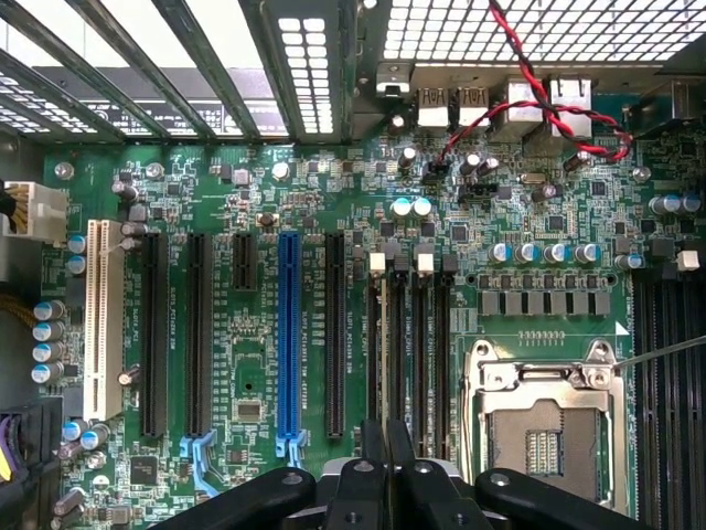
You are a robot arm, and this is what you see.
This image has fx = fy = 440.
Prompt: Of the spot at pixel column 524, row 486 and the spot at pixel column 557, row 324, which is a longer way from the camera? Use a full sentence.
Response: Of the spot at pixel column 524, row 486 and the spot at pixel column 557, row 324, the more distant from the viewpoint is the spot at pixel column 557, row 324.

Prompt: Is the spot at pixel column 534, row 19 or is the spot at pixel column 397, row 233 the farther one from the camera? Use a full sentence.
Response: Comparing the spot at pixel column 534, row 19 with the spot at pixel column 397, row 233, the object at greater depth is the spot at pixel column 397, row 233.

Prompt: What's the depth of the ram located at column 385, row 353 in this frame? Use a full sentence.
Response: From the lens, the ram located at column 385, row 353 is about 19.9 cm away.

